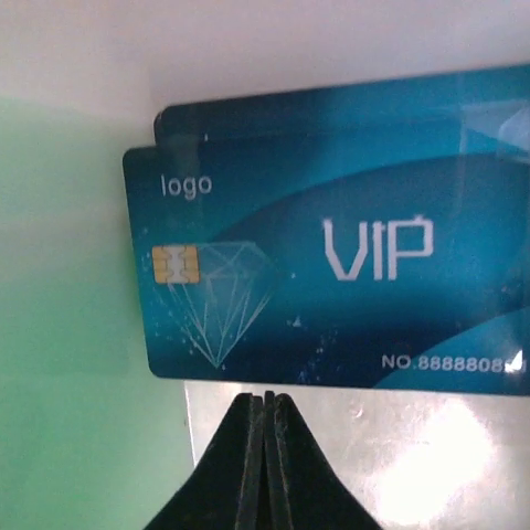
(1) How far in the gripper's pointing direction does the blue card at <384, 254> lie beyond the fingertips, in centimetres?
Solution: about 0.6 cm
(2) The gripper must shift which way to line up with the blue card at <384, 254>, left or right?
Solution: right
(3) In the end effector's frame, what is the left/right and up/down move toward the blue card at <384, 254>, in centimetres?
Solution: 2.3 cm to the right / 3.8 cm up
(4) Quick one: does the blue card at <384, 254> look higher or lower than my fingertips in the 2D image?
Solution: higher
